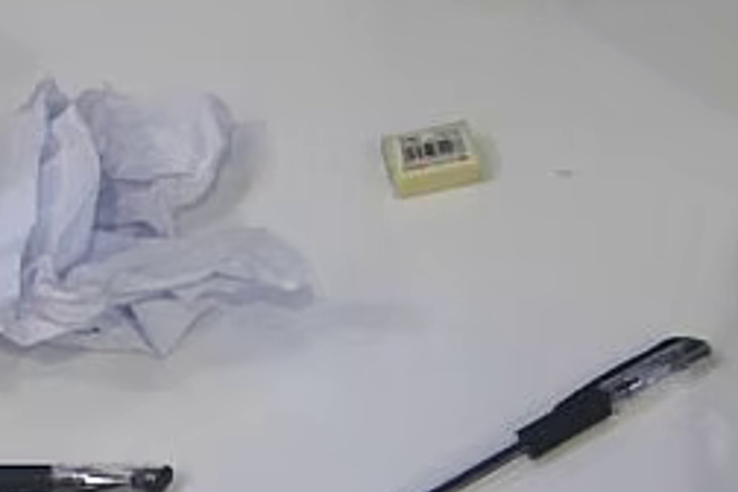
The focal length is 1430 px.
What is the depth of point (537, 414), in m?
0.46
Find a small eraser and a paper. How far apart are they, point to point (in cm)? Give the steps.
Small eraser: at (429, 159), depth ≈ 51.1 cm
Paper: at (71, 256), depth ≈ 45.1 cm
Gap in the image plane ≈ 12.4 cm
Depth gap = 51.1 - 45.1 = 6.0 cm
Total distance = sqrt(gap in the image plane^2 + depth gap^2) = sqrt(12.4^2 + 6.0^2) = 13.8 cm
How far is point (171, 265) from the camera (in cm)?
45.6
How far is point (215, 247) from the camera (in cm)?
45.3
